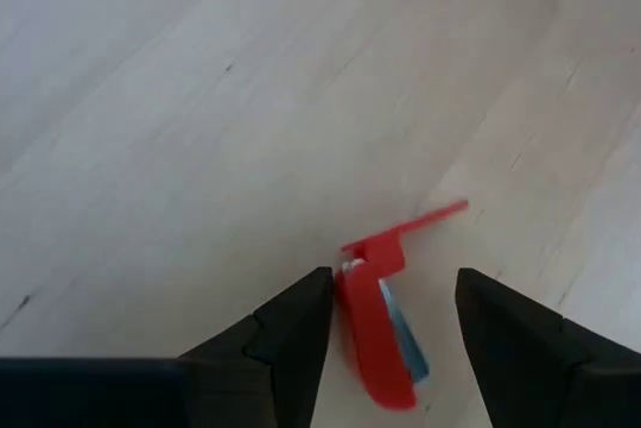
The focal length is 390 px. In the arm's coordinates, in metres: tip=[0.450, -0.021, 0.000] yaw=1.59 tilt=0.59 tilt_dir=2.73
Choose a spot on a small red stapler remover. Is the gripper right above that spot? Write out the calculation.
Small red stapler remover: pixel (375, 319)
Spot straight below the gripper: (392, 284)
Offset right in the picture ≈ -0.006 m
Offset up in the picture ≈ -0.009 m
Picture right, in the arm's axes = (cos(yaw), sin(yaw)) = (cos(1.59), sin(1.59)) = (-0.019, 1.000)
Picture up, in the arm's axes = (-sin(yaw), cos(yaw)) = (-1.000, -0.019)
Move = offset right * picture right + offset up * picture up = -0.006 * (-0.019, 1.000) + (-0.009) * (-1.000, -0.019) = (0.009, -0.006) m
Target = tip + move = (0.450, -0.021) + (0.009, -0.006) = (0.459, -0.027) m
Distance to move = sqrt(0.009^2 + (-0.006)^2) = 0.011 m
Lined up (within 0.02 m)? 0.011 < 0.02, so yes
